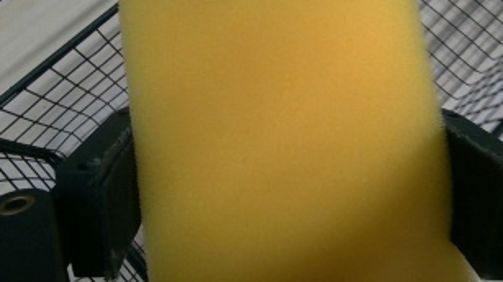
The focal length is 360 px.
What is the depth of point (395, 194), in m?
0.078
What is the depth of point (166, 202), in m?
0.076
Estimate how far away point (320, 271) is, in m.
0.075
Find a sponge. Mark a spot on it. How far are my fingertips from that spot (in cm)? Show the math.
Where the fingertips would meet: at (281, 123), depth ≈ 11.4 cm
Sponge: at (280, 125), depth ≈ 7.7 cm
Ahead = object depth - fingertip depth = 7.7 - 11.4 = -3.7 cm
Right of the fingertips ≈ -0.3 cm
Down from the fingertips ≈ -0.2 cm
Straight-line distance = √(ahead² + right² + down²) = √((-3.7)² + (-0.3)² + (-0.2)²) = 3.7 cm
